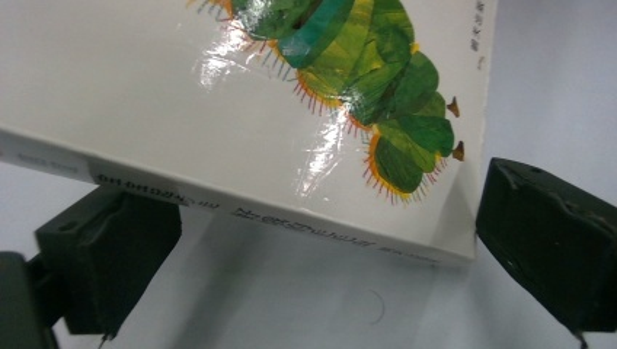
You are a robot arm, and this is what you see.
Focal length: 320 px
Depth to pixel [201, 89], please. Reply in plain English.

Estimated at 6.4 centimeters.

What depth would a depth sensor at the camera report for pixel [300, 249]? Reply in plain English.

Estimated at 10.8 centimeters.

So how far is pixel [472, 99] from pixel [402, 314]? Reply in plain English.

My estimate is 7.0 centimeters.

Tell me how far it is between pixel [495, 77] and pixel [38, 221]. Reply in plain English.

That's roughly 19.5 centimeters.

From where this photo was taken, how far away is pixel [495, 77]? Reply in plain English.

14.5 centimeters or so.

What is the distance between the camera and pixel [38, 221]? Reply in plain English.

Roughly 11.1 centimeters from the viewpoint.

